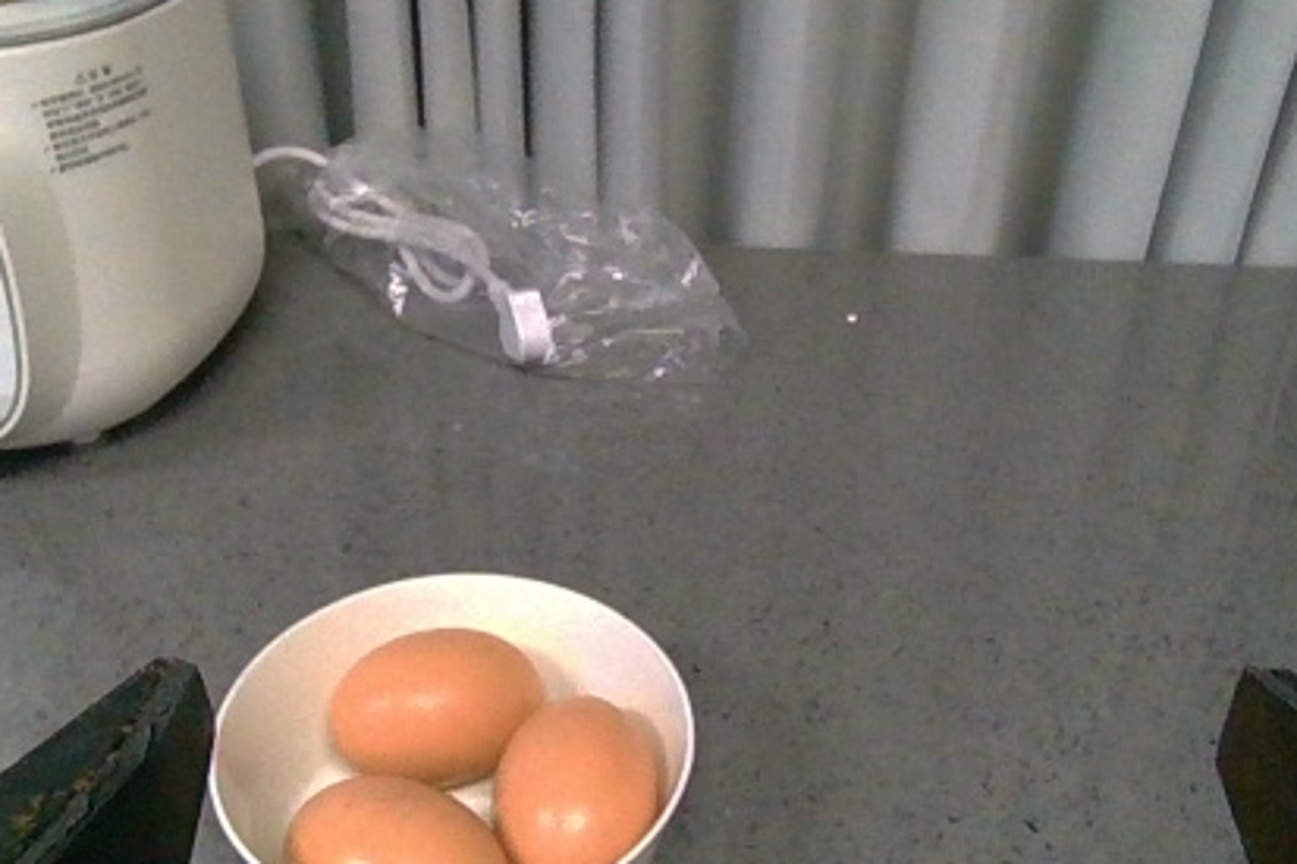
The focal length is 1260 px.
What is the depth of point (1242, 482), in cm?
50.1
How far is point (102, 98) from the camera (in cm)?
43.8
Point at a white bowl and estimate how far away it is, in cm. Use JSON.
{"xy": [271, 752], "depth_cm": 32.8}
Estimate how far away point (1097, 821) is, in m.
0.347
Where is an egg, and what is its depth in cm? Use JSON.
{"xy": [579, 768], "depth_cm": 30.6}
